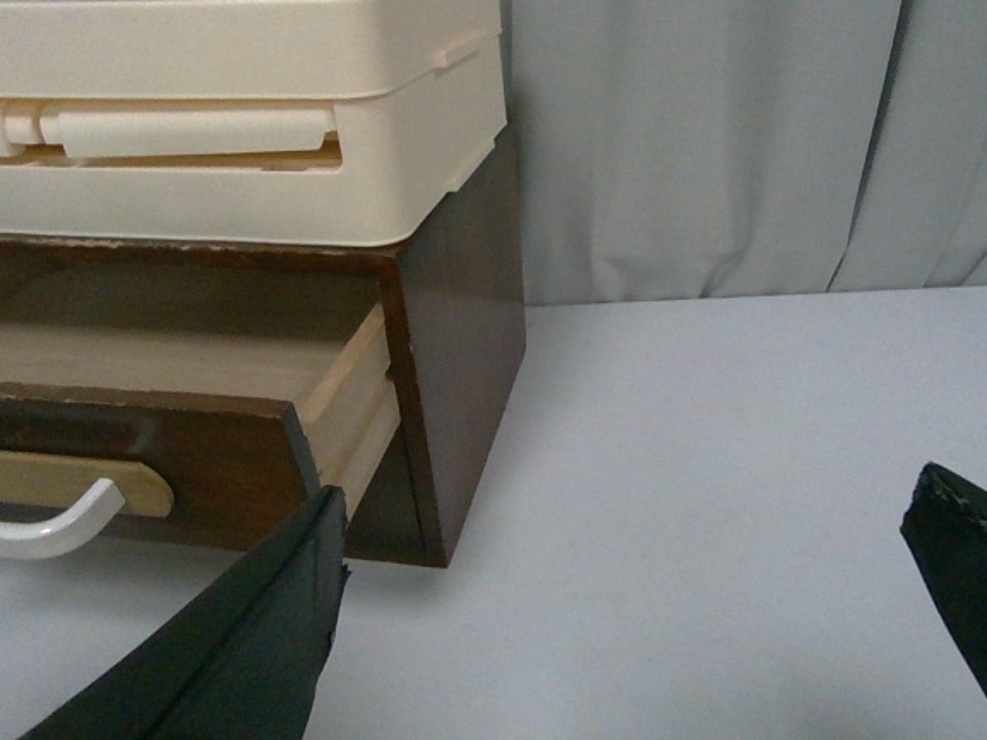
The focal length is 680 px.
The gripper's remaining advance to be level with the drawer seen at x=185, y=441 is 0.118 metres.
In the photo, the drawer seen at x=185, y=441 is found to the left of the gripper.
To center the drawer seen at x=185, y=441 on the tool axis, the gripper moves 0.139 metres to the left and 0.087 metres down.
